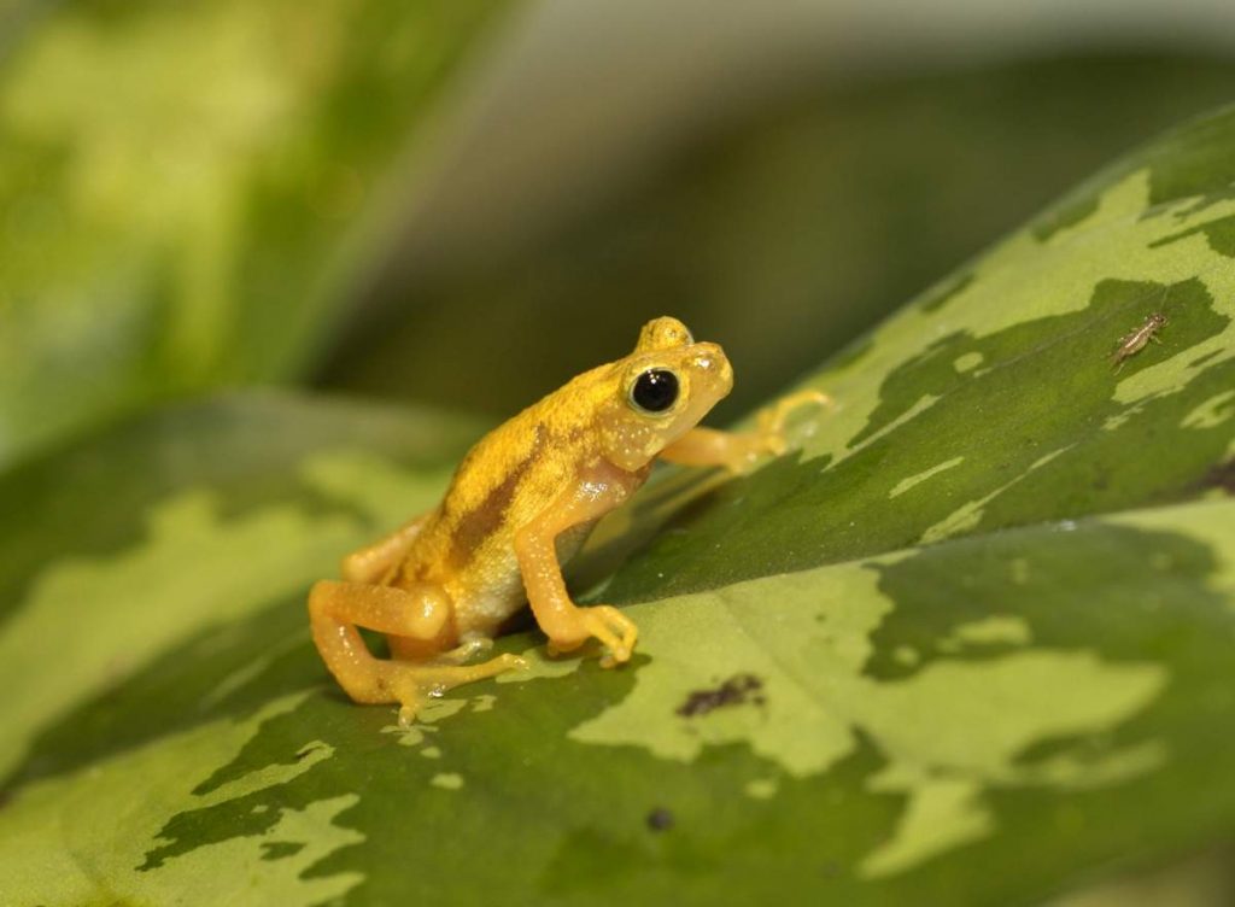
Q: Give me the range from the camera to the yellow frog. (Unit: inches) Leave out the unit.
A: 3.5
Q: Give me the range from the camera to the surface at (867, 730). (Unit: inches) Leave out the unit.
A: 2.6
Q: Give me the range from the camera to the surface at (6, 101). (Unit: inches) Leave out the unit.
A: 4.6
